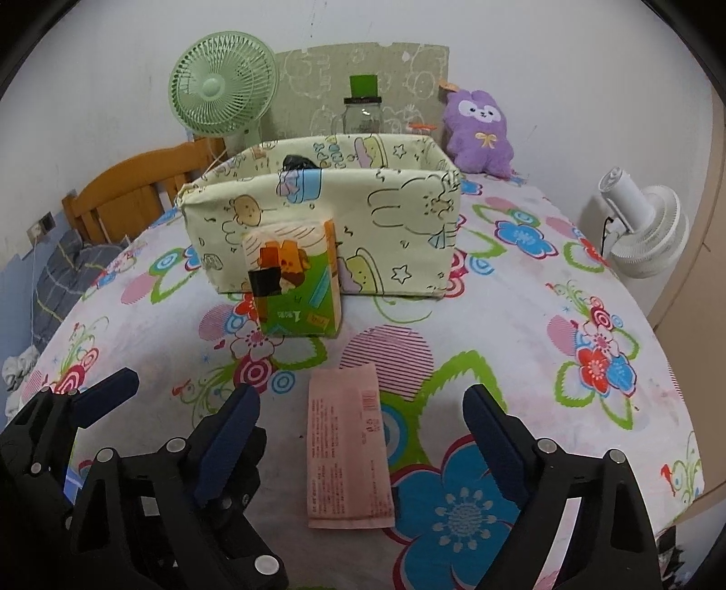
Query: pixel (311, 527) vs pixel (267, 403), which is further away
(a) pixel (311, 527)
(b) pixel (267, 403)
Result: (b)
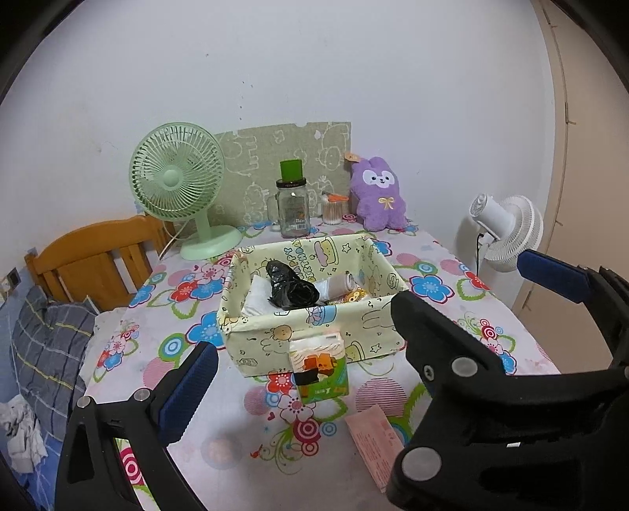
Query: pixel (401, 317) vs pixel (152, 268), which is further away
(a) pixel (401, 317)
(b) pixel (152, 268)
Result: (b)
